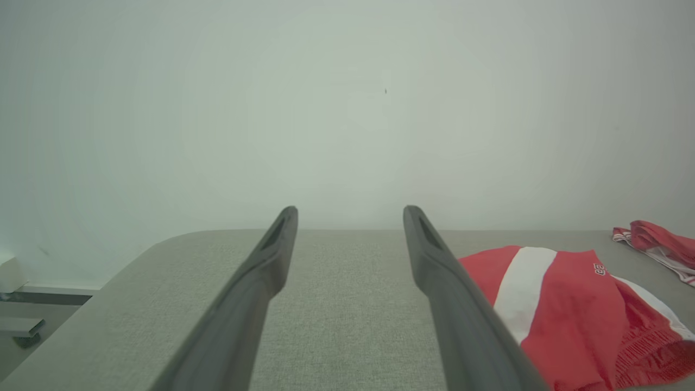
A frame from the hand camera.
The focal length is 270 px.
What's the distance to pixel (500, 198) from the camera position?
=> 0.642 m
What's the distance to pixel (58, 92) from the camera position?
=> 0.508 m
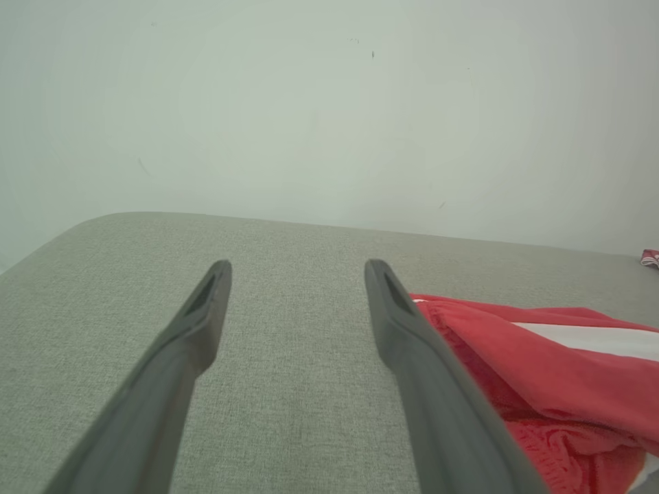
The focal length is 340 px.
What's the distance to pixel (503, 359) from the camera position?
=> 0.202 m
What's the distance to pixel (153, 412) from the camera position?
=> 0.057 m
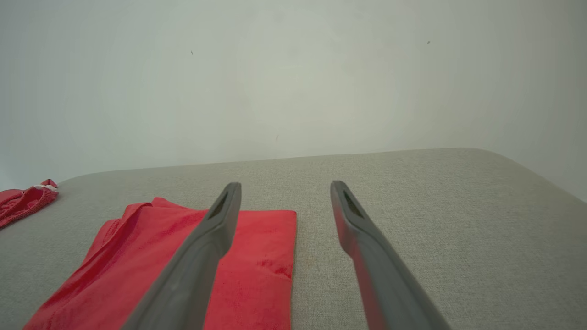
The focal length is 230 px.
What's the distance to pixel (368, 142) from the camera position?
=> 0.614 m
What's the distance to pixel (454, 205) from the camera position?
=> 0.285 m
